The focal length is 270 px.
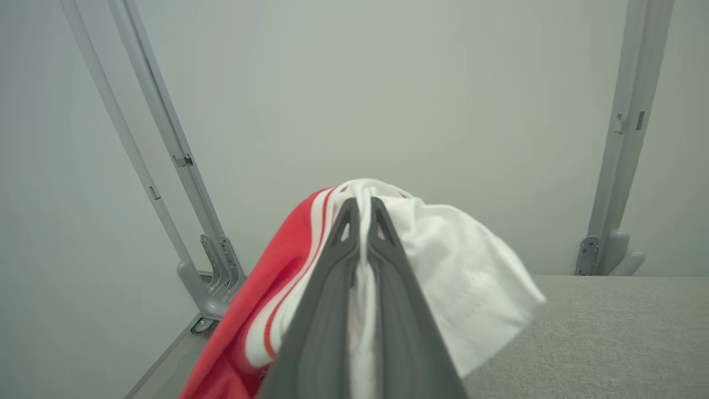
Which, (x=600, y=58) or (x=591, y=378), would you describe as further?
(x=600, y=58)

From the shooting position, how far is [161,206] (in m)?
0.665

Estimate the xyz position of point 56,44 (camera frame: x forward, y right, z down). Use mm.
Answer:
(458, -543, -265)

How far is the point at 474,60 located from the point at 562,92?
6.65 inches

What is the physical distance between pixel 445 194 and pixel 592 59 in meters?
0.352

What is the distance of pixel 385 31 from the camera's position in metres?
0.508

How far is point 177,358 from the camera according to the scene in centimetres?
73.0

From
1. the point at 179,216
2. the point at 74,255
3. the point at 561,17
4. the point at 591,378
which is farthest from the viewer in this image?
the point at 179,216

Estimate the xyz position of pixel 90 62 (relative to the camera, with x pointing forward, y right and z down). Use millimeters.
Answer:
(517, -530, -256)

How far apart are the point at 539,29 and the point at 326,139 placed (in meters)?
0.448

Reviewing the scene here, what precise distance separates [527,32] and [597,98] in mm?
176

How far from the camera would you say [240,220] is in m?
0.803

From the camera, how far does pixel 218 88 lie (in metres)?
0.634

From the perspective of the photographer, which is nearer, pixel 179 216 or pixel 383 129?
pixel 383 129

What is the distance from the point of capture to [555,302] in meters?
0.305

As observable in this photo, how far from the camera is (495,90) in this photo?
50.8cm

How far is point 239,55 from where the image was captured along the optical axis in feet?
1.928

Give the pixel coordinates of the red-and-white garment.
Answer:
[460,265]
